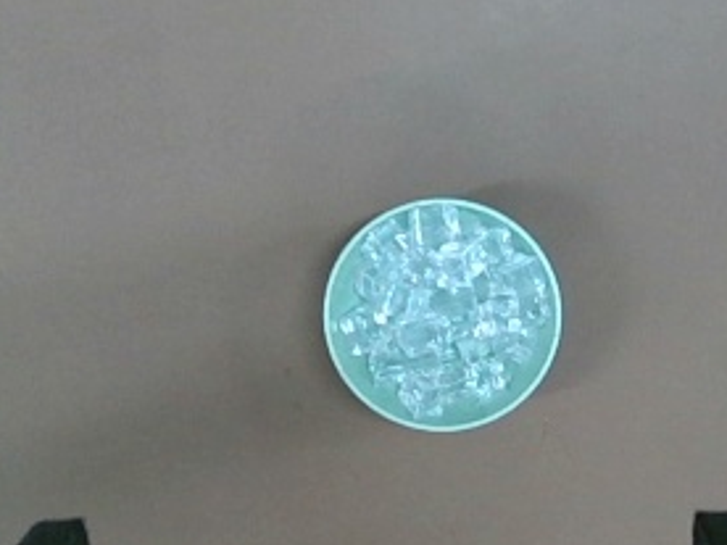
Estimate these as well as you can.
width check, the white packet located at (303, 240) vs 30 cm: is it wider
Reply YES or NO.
I can't spot any white packet.

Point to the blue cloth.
I can't spot any blue cloth.

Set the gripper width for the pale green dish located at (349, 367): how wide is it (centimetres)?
13.6 cm.

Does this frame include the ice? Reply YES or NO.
YES.

